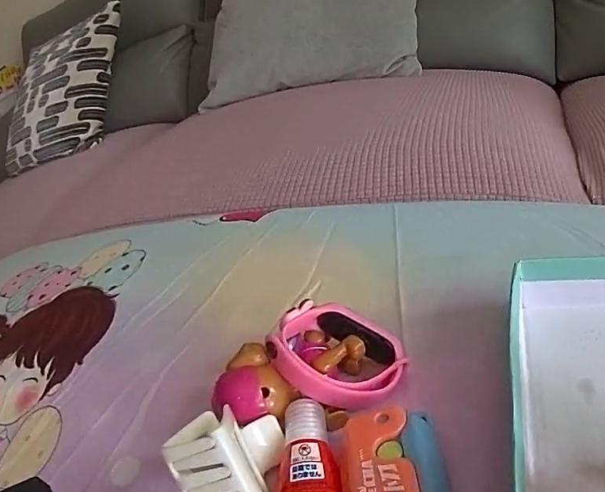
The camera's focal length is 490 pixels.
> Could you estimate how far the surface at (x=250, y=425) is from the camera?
approximately 20.1 cm
